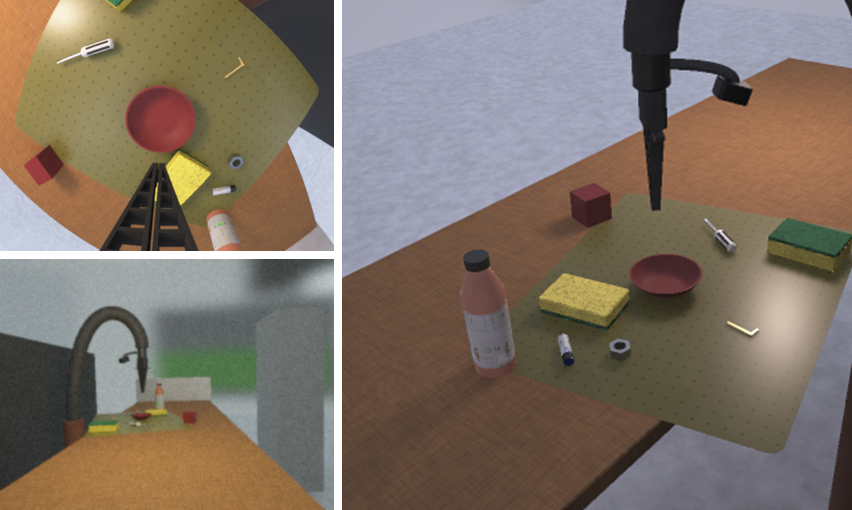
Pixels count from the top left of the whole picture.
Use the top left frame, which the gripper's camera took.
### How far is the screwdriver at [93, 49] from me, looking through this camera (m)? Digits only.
0.233

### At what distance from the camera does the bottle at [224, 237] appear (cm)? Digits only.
28.9

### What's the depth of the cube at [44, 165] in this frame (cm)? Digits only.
26.4

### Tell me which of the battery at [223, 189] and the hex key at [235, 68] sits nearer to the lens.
hex key

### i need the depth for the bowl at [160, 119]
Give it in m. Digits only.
0.285

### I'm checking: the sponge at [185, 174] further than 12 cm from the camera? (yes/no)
yes

